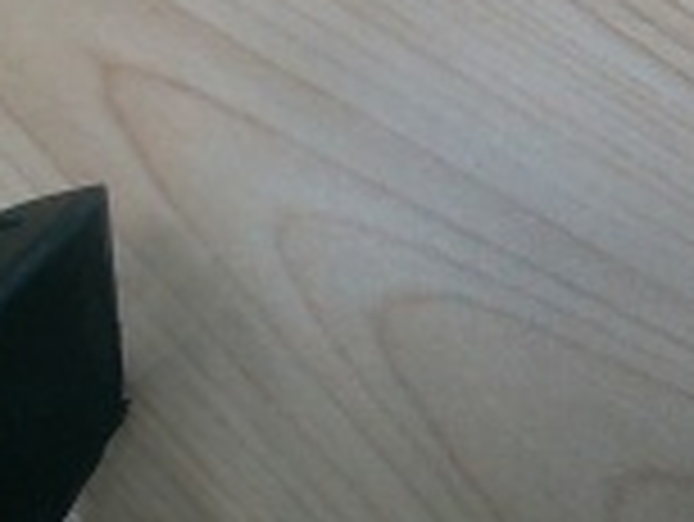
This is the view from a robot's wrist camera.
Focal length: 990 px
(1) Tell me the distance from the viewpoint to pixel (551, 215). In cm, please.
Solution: about 11.0 centimetres
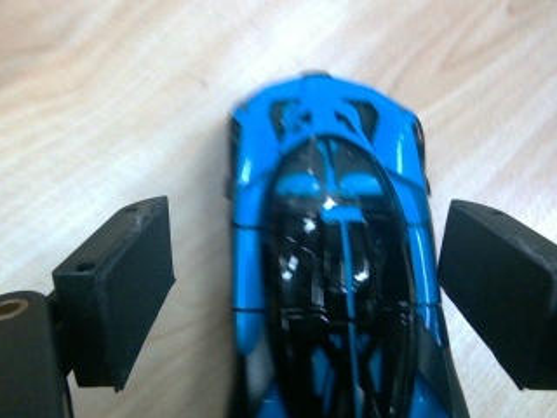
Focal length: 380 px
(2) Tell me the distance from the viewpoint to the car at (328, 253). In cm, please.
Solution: about 10.7 centimetres
